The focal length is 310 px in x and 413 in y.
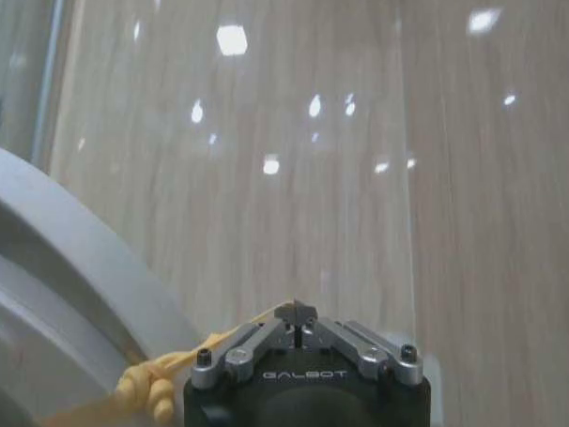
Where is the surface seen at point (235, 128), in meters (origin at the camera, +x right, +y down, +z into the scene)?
(-0.128, -0.167, 0.794)

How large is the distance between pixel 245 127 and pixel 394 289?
18.54 inches

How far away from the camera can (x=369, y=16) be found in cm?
80.8

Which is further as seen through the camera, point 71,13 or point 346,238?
point 71,13

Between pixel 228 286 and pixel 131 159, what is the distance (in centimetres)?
38.6

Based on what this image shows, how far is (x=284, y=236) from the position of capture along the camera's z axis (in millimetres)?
729

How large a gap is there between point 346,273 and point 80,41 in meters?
0.943

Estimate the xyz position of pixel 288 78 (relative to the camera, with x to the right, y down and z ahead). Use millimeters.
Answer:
(11, -266, 800)

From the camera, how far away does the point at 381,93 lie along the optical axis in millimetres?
761

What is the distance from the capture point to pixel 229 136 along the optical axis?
2.603ft

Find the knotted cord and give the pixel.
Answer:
[137,393]

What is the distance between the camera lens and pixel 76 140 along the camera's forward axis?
87.1 cm

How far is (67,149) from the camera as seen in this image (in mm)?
872

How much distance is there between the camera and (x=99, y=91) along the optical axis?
0.886m

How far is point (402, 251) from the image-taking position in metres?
0.687

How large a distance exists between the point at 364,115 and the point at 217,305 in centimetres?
50.1

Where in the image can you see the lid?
(57, 292)

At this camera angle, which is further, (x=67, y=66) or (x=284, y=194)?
(x=67, y=66)
